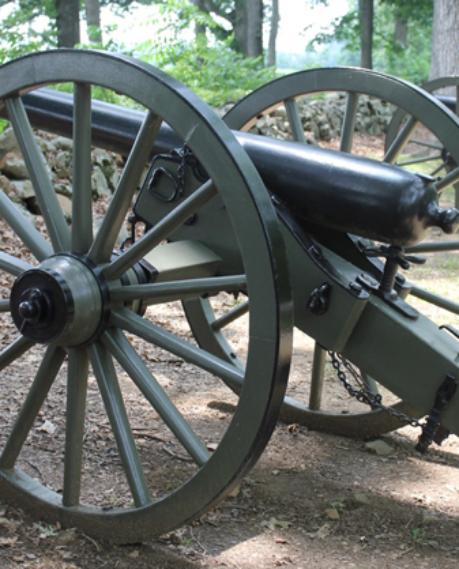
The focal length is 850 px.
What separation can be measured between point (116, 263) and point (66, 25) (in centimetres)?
1210

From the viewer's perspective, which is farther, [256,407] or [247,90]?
[247,90]

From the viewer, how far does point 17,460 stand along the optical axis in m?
3.07

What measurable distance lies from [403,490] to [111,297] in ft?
4.54

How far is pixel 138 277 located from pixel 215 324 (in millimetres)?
1210

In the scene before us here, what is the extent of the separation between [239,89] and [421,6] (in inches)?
494

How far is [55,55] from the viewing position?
2.47 meters

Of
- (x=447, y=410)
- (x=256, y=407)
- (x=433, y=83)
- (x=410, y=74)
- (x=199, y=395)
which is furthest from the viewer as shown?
(x=410, y=74)

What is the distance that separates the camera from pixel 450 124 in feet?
11.0

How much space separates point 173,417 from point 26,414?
1.83 feet

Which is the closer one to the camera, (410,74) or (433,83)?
(433,83)

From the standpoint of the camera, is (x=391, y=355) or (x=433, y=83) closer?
(x=391, y=355)

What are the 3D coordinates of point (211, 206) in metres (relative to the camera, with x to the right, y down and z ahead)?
(-0.06, -0.28, 3.05)

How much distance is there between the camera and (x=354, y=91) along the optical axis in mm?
3341

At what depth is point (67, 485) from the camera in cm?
261

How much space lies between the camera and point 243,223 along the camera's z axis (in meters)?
2.18

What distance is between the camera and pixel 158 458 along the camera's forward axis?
336cm

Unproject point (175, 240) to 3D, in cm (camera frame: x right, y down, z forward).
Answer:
(-21, -17, 321)

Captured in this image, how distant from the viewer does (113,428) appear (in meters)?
2.57

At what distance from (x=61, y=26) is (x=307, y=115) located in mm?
4299

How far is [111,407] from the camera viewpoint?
101 inches

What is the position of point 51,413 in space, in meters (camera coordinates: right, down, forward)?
(-0.79, 0.57, 3.77)

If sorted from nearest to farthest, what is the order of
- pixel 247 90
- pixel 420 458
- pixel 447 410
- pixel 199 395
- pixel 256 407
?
pixel 256 407, pixel 447 410, pixel 420 458, pixel 199 395, pixel 247 90
